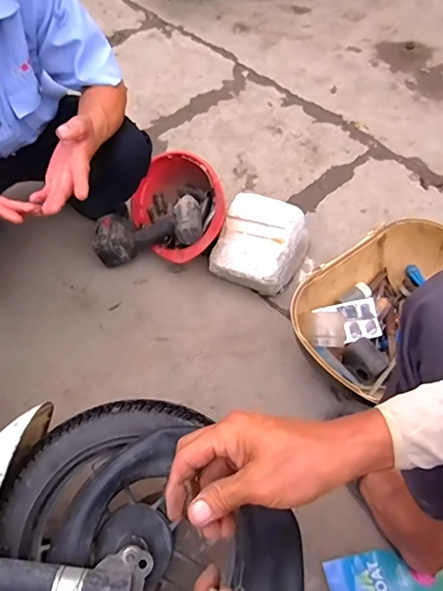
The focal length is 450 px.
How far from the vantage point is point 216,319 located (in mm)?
957

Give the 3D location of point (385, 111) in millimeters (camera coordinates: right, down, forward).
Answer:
(493, -553, 1354)

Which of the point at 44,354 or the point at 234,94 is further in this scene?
the point at 234,94

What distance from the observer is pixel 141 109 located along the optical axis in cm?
138.4

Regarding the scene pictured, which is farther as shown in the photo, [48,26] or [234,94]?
[234,94]

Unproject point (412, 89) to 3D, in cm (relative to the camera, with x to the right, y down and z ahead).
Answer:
(59.3, -64.0, 140.1)

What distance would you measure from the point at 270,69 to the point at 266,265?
2.830 feet

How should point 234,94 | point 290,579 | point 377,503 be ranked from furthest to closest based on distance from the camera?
point 234,94
point 377,503
point 290,579

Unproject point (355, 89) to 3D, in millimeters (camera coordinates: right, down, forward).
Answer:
(421, -645, 1414)

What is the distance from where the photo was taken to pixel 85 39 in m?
0.739

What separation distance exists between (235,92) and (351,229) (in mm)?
638

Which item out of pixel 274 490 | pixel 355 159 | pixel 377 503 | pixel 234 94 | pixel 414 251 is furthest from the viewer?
pixel 234 94

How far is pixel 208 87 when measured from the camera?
1436 millimetres

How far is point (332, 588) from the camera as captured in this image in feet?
2.227

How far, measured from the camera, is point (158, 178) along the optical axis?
3.526ft

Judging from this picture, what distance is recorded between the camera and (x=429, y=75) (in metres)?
1.441

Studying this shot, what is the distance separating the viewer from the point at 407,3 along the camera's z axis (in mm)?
1626

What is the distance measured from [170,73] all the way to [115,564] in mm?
1435

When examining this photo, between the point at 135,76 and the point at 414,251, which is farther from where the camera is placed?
the point at 135,76

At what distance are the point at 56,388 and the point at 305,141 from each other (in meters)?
0.940

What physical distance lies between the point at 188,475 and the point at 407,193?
1.035 meters

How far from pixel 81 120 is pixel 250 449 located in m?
0.486

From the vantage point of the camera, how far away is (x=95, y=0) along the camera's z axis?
1.729m
